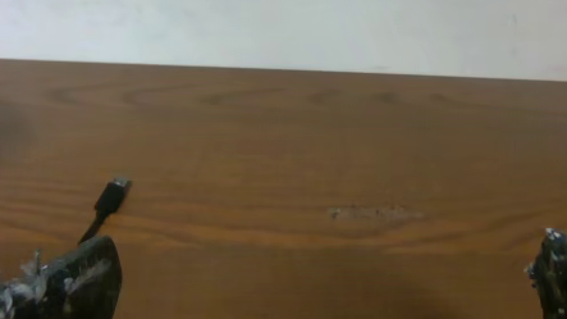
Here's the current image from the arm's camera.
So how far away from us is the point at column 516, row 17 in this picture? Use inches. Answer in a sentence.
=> Relative to the camera, the point at column 516, row 17 sits at a depth of 21.0 inches.
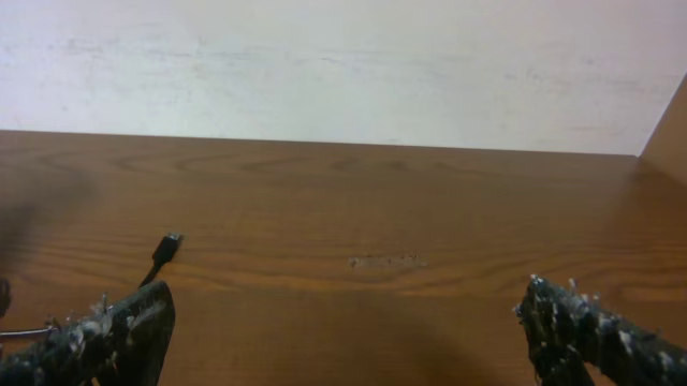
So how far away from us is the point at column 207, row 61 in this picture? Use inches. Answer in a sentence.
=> Relative to the camera, the point at column 207, row 61 sits at a depth of 21.1 inches.
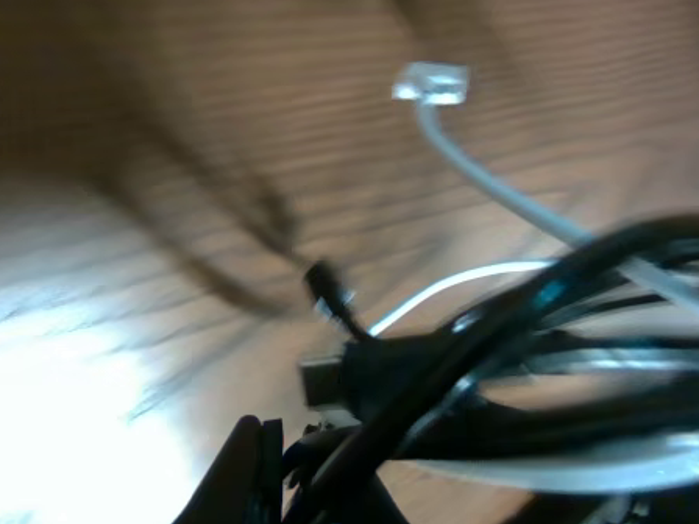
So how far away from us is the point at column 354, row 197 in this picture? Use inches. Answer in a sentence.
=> Relative to the camera, the point at column 354, row 197 sits at a depth of 7.3 inches.
